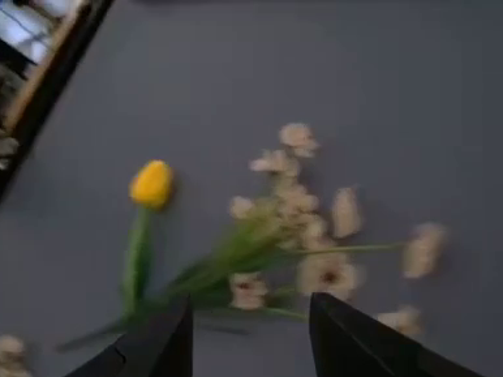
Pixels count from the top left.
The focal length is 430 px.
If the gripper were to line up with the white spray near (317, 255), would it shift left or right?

I'm going with right.

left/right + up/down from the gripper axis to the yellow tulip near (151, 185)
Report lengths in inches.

Move the gripper 2.7 inches to the left and 1.5 inches down.

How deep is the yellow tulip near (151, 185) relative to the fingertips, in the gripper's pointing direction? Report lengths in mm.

287 millimetres or so.

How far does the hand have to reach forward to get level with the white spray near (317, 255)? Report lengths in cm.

15.7 centimetres along the approach axis.

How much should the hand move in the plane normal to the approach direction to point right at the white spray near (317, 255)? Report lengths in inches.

To center the white spray near (317, 255) on the tool axis, the gripper moves 2.2 inches to the right and 2.0 inches down.

